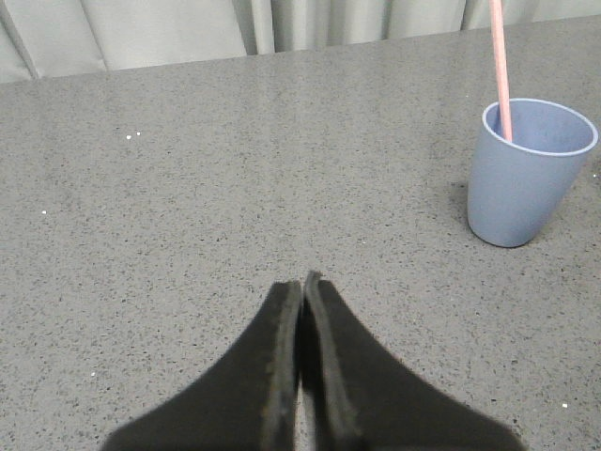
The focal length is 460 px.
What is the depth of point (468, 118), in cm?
54.5
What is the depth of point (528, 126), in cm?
37.1
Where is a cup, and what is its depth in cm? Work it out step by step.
Location: (520, 178)
Endpoints: (476, 233), (554, 103)
Size in pixels = √((554 − 476)² + (233 − 103)²) = 152 px
Physical size ≈ 11.6 cm
Distance = focal length × physical size / size in pixels = 460 × 11.6 / 152 = 35.1 cm
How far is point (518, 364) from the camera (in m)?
0.309
